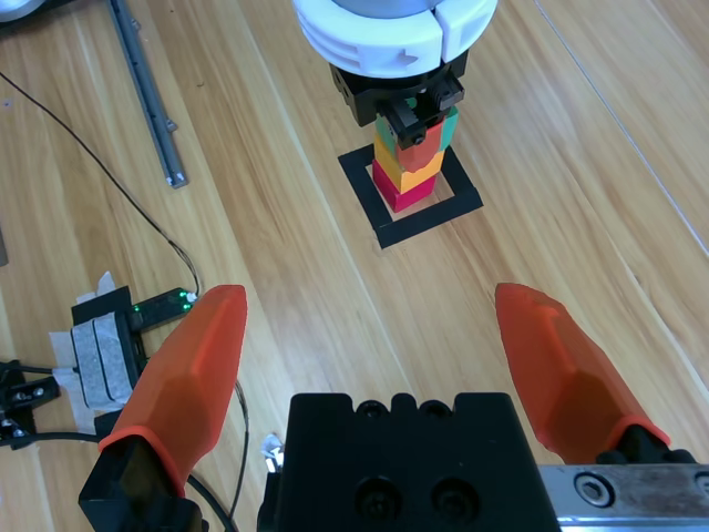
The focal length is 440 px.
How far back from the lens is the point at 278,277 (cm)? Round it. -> 39 cm
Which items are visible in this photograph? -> The photograph shows an orange-fingered gripper, a stack of coloured blocks, a black square outline, a white and black robotic device, cables, metal rails and a small taped-down electronic device on a wooden surface.
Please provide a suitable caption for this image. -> A robotic device is positioned over a stack of coloured blocks on a wooden surface, as seen from above another gripper.
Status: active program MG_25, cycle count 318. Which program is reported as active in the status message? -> MG_25
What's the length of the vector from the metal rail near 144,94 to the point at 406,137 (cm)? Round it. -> 34 cm
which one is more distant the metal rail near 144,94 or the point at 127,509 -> the metal rail near 144,94
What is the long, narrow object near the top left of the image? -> It is a grey metal rail.
